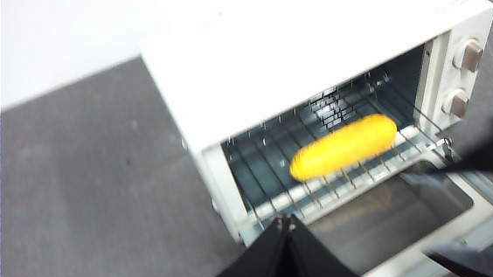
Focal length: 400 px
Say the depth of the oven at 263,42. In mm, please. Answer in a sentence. The distance from the camera to the oven at 263,42 is 436 millimetres.
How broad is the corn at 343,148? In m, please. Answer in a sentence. The estimated width of the corn at 343,148 is 0.044 metres.
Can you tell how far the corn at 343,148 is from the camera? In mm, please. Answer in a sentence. The corn at 343,148 is at a depth of 448 millimetres.
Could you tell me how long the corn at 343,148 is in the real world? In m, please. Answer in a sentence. The actual length of the corn at 343,148 is close to 0.138 metres.
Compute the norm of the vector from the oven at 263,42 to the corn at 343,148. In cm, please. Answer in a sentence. Measured point to point, the oven at 263,42 and the corn at 343,148 are 14.7 centimetres apart.
